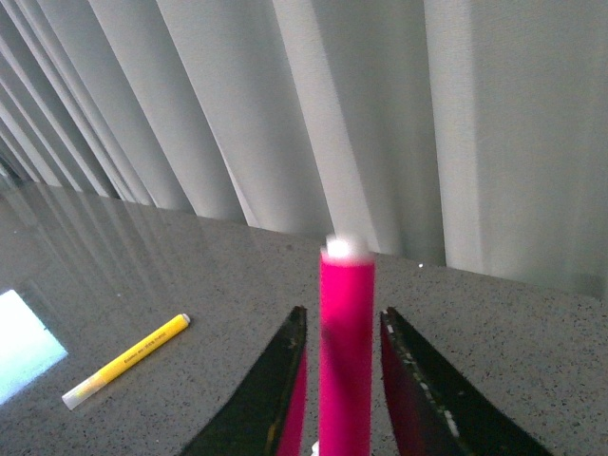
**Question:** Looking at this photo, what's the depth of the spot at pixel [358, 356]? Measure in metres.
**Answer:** 0.095 m

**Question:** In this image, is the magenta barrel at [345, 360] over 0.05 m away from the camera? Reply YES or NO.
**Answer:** YES

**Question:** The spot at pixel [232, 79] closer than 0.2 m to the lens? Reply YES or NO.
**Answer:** NO

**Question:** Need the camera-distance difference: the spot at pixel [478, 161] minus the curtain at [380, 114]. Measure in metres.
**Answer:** -0.080 m

